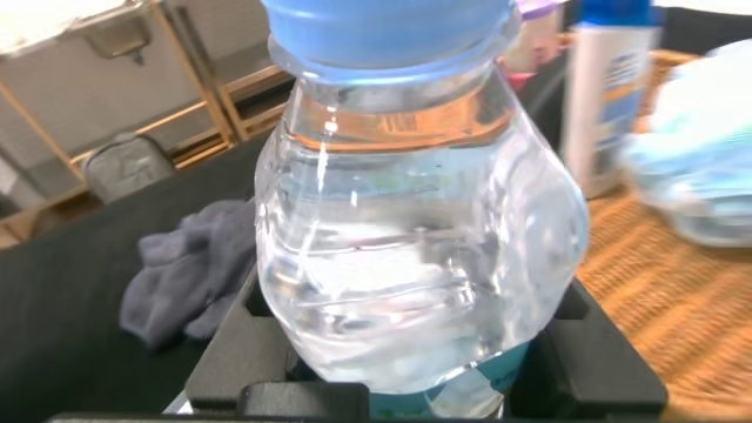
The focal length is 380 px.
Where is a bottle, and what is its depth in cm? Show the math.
Position in the image: (617, 29)
Edges: (567, 86), (639, 104)
Size in pixels = √((639 − 567)² + (104 − 86)²) = 74 px
True size ≈ 5.0 cm
Depth = focal length × true size / size in pixels = 380 × 5.0 / 74 = 25.7 cm
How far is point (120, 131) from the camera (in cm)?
184.6
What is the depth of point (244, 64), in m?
1.927
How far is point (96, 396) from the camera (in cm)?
29.7
